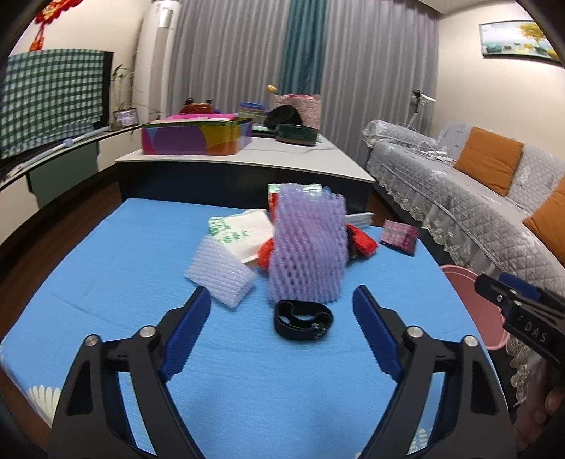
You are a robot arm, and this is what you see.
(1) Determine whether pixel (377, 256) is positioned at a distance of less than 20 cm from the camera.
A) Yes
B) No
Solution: B) No
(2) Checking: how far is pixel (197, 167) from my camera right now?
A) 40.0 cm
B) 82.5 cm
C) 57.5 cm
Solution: A) 40.0 cm
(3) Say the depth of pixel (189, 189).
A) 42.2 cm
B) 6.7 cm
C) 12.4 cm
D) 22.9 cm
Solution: A) 42.2 cm
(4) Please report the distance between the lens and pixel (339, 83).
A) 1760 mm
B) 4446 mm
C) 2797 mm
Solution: A) 1760 mm
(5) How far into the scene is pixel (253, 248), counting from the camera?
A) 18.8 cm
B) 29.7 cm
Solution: B) 29.7 cm
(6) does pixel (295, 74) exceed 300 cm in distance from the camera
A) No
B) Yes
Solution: A) No
